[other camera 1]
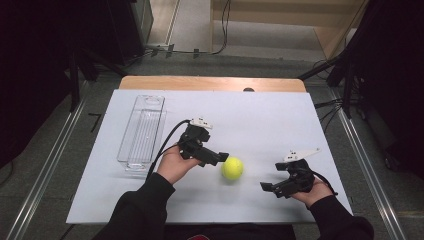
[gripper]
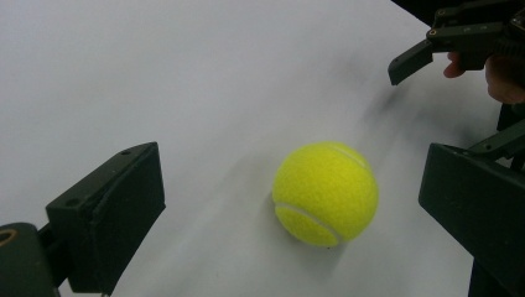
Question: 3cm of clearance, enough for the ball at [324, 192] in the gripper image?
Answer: No.

